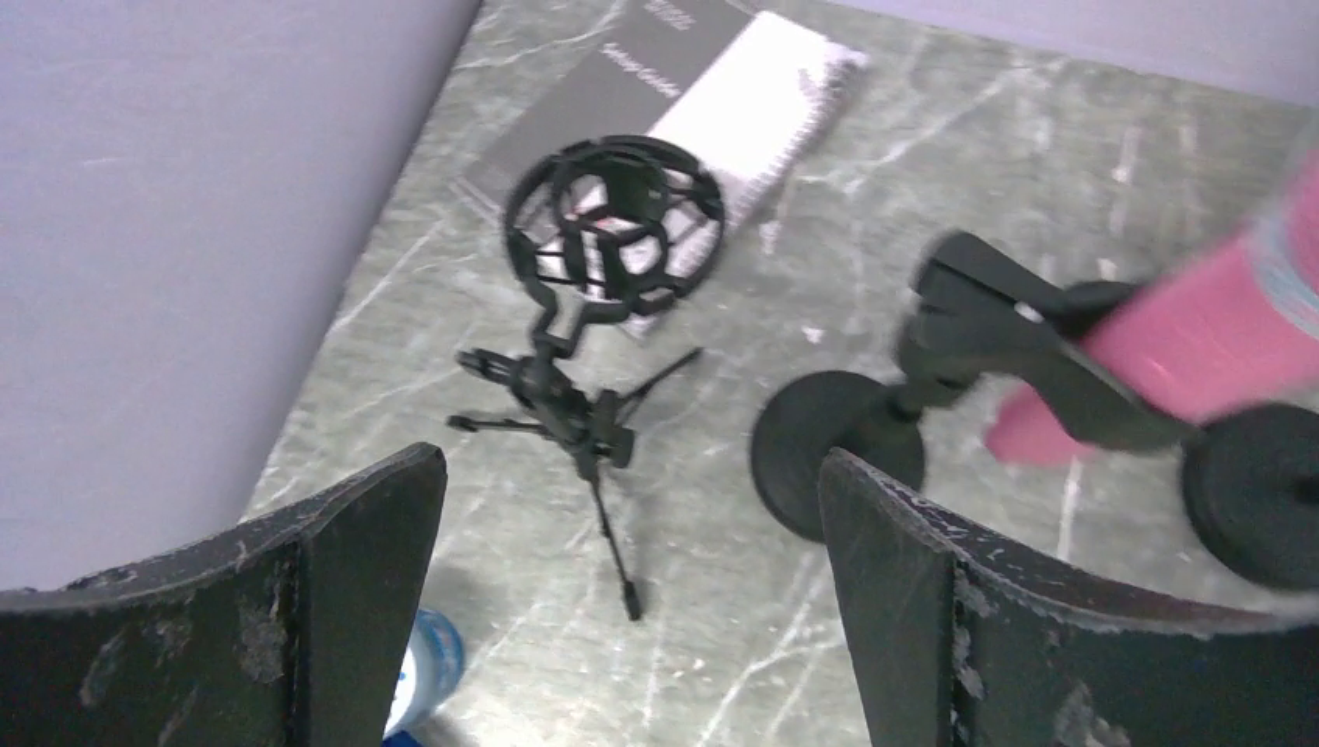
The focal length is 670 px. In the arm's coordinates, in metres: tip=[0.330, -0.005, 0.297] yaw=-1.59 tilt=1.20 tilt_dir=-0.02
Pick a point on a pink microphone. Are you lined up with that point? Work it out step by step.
Pink microphone: pixel (1206, 343)
Where the gripper would land if it went straight down: (655, 546)
Gap right in the image ≈ 0.132 m
Gap up in the image ≈ 0.027 m
Image right, in the arm's axes = (cos(yaw), sin(yaw)) = (cos(-1.59), sin(-1.59)) = (-0.019, -1.000)
Image up, in the arm's axes = (-sin(yaw), cos(yaw)) = (1.000, -0.019)
Move = gap right × image right + gap up × image up = 0.132 × (-0.019, -1.000) + 0.027 × (1.000, -0.019) = (0.024, -0.133) m
New position = tip + move = (0.330, -0.005) + (0.024, -0.133) = (0.354, -0.138) m
Length of the move = √(0.024² + (-0.133)²) = 0.135 m
Lined up (within 0.02 m)? 0.135 ≥ 0.02, so no
